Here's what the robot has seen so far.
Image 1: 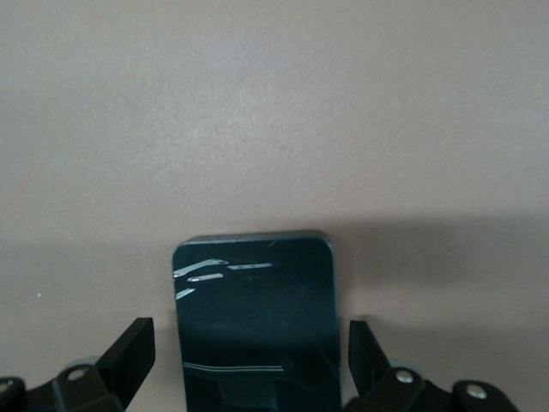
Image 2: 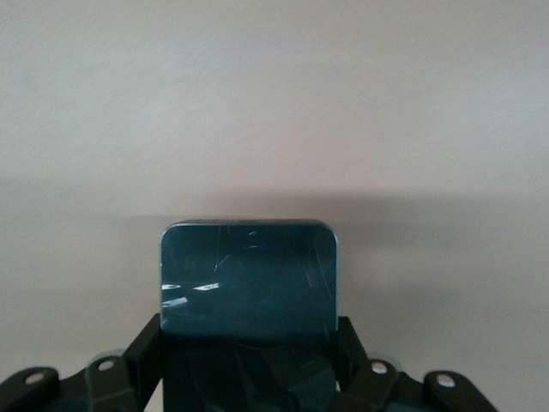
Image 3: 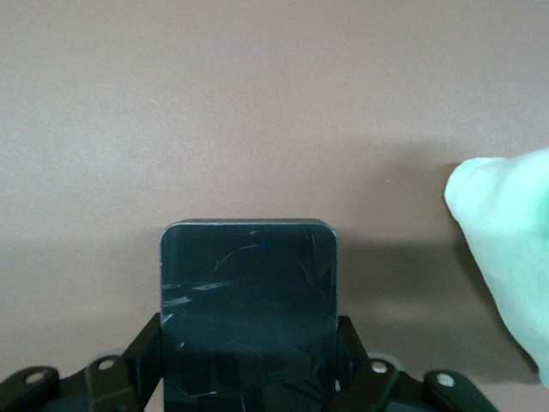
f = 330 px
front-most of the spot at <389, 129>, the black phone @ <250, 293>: the black phone @ <250, 293>
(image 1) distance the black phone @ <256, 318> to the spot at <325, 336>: 3.1 centimetres
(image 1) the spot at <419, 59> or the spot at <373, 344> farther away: the spot at <419, 59>
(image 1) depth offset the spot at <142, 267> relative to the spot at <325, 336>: 2.3 centimetres
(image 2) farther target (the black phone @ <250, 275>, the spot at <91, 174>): the spot at <91, 174>
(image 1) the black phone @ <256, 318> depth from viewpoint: 14.7 centimetres
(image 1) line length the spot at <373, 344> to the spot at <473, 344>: 6.2 centimetres
